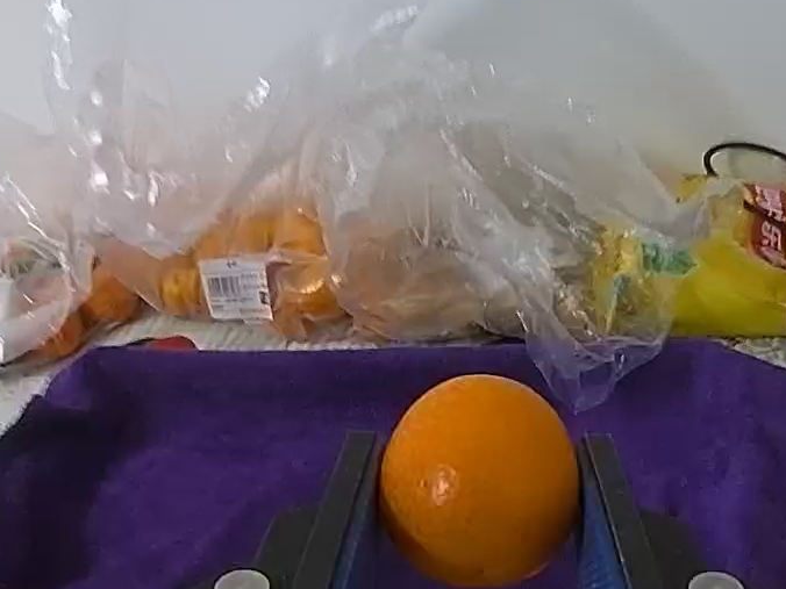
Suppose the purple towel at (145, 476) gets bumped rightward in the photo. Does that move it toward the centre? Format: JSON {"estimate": "yes"}
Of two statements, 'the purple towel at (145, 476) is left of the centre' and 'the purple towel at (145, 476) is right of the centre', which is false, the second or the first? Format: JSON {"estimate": "the second"}
